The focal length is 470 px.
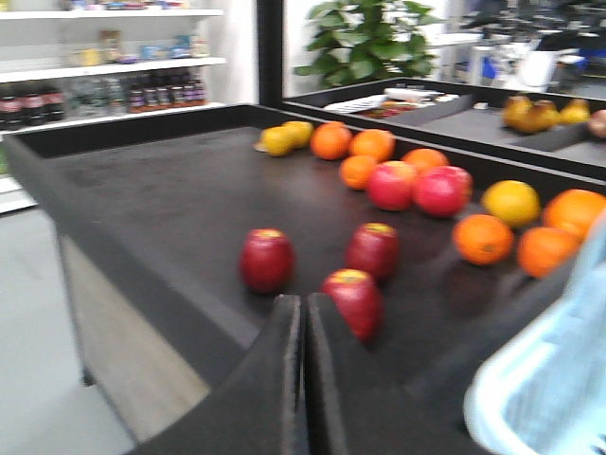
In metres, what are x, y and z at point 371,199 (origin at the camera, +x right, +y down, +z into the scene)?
(0.131, -0.025, 0.873)

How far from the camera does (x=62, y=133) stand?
120.0 centimetres

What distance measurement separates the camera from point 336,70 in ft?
9.658

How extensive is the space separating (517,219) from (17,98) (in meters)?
2.702

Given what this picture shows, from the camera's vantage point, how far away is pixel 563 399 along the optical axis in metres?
0.340

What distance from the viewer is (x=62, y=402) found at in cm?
134.7

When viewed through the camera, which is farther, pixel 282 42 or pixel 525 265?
pixel 282 42

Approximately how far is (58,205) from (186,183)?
28.7 centimetres

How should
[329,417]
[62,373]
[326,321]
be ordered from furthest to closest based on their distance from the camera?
[62,373]
[326,321]
[329,417]

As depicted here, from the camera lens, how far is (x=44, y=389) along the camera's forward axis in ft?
4.572

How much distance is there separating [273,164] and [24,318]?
3.914ft

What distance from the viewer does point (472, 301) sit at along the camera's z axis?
597mm

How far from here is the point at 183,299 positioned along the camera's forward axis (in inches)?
19.55

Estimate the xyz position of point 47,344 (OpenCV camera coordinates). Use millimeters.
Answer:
(-842, 438, 1579)

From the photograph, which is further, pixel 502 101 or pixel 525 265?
pixel 502 101

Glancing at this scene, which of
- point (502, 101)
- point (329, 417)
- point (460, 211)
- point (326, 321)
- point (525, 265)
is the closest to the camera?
point (329, 417)

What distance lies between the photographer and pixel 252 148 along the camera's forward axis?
1.305m

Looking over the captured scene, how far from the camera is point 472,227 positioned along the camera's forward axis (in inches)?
26.04

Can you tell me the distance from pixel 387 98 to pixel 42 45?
2128mm

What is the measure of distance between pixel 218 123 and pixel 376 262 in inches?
40.62

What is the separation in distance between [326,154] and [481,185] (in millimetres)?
378

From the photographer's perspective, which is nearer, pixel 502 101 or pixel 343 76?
pixel 502 101

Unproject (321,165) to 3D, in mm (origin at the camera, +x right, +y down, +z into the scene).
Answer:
(50, -117, 1149)
